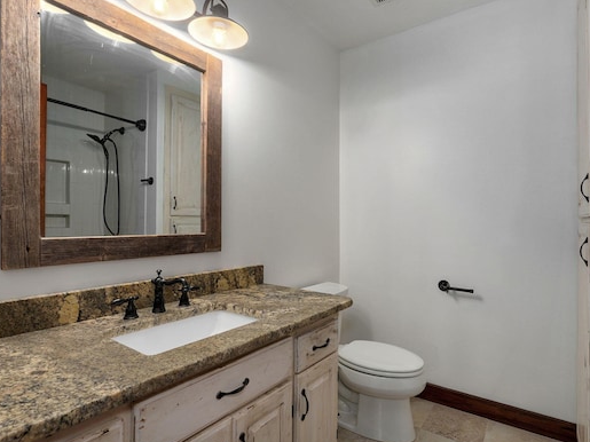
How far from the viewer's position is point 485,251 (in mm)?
1948

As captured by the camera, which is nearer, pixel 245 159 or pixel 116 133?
pixel 116 133

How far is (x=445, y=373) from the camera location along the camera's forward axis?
2.09 metres

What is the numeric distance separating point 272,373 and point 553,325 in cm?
164

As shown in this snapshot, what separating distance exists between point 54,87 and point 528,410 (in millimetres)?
2723

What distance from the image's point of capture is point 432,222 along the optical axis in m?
2.15

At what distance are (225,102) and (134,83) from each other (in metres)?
0.44

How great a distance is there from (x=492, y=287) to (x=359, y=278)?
0.91m

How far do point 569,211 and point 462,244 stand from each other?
1.93 ft

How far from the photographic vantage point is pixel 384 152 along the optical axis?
2.37 m

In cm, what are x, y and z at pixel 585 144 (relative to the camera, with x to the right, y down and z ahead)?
(131, -34, 139)

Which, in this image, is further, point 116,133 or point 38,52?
point 116,133

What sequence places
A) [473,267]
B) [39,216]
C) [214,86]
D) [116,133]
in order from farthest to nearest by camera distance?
[473,267], [214,86], [116,133], [39,216]

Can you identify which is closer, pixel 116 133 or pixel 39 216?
pixel 39 216

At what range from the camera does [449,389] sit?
2.07 metres

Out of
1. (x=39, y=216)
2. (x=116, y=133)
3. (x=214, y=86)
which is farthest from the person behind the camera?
(x=214, y=86)

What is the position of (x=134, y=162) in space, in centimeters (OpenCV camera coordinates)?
(-64, -24, 140)

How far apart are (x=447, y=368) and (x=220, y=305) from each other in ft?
5.23

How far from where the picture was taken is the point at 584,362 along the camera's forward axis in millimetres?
1390

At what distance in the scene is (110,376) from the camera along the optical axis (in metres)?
0.78

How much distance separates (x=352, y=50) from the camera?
2.55 m

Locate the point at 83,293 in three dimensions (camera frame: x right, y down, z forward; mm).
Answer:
(-722, 251, 1201)

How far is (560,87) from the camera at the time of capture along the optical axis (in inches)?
67.4
